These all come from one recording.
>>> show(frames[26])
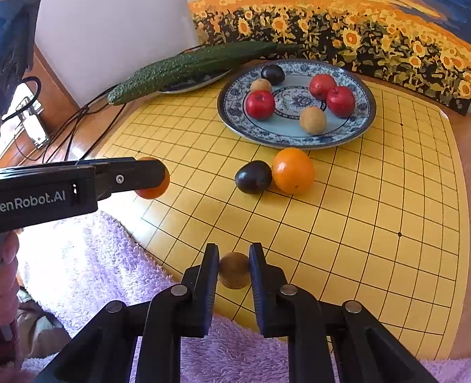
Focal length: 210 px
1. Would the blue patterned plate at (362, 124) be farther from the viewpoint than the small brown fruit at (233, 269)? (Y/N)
Y
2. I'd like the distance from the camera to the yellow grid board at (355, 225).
13.9 cm
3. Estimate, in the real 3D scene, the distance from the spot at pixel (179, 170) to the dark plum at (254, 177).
8.6 cm
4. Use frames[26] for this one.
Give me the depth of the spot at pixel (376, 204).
14.2 cm
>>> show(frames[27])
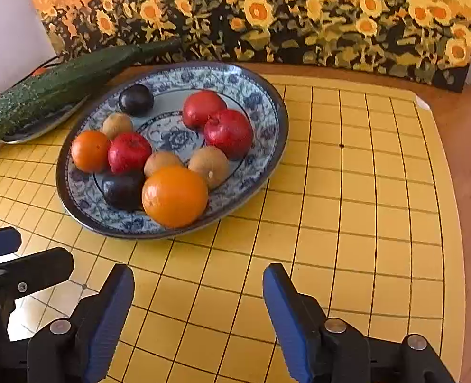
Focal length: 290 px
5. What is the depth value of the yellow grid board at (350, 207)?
16.8 cm
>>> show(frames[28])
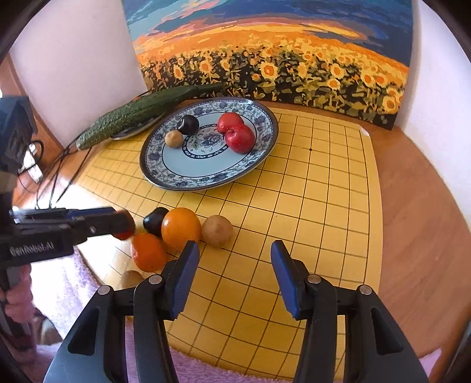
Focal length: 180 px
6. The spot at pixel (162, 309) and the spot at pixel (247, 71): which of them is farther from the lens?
the spot at pixel (247, 71)
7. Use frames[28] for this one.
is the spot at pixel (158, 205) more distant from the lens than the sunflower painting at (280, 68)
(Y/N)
N
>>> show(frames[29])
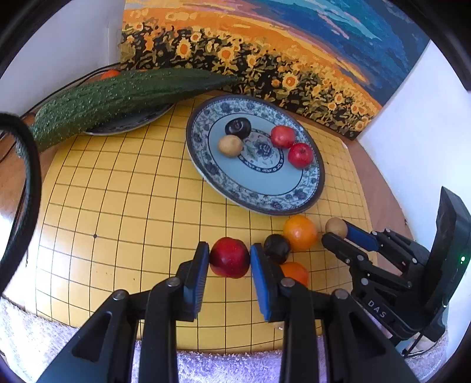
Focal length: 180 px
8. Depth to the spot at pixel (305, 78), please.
22.3 cm
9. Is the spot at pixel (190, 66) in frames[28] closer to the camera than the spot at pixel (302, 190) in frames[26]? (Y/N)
N
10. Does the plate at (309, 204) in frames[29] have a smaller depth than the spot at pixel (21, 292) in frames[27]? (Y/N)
N
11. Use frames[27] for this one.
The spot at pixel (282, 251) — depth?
15.8 cm
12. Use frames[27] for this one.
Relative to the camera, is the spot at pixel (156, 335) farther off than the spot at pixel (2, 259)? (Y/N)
N
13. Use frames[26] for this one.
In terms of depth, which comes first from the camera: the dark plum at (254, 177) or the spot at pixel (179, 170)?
the dark plum at (254, 177)
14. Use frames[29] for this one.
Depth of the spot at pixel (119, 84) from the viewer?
13.3 cm
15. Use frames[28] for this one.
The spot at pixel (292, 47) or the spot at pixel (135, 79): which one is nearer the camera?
the spot at pixel (292, 47)
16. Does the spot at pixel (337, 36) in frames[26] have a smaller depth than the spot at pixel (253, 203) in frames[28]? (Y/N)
N
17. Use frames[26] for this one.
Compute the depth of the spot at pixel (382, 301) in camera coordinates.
10.4 cm
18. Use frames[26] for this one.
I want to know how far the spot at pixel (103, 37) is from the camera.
30.2 cm
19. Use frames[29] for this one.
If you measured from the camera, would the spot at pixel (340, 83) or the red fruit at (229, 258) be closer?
the red fruit at (229, 258)
